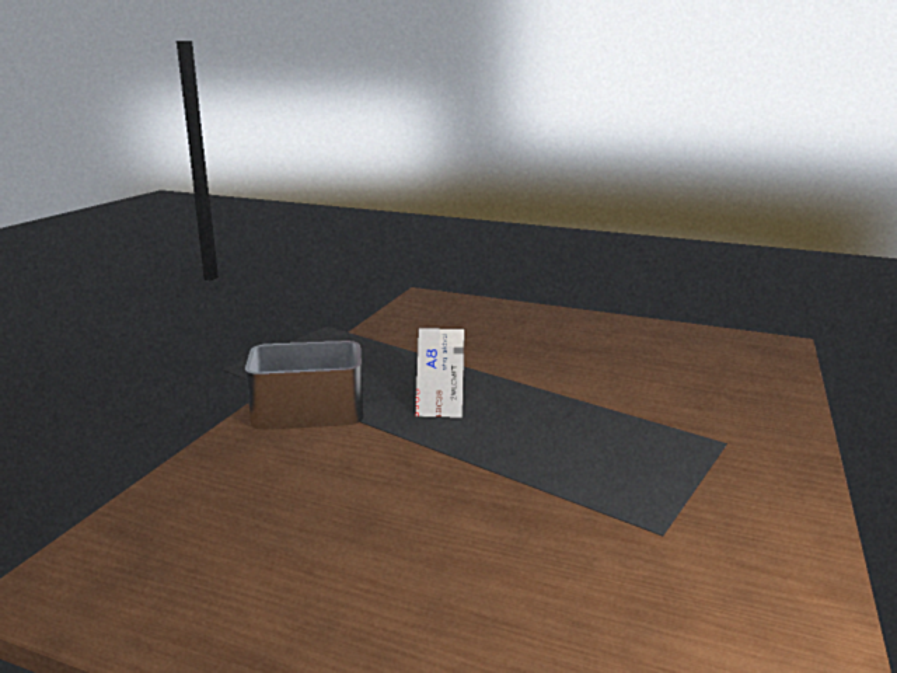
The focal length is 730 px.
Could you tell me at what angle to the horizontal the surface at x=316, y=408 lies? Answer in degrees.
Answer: 90°
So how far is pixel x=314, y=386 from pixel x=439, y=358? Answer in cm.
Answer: 17.2 cm
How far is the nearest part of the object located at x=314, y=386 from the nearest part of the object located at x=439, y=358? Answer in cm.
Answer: 6.9 cm
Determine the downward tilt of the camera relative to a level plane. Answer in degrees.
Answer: 22°
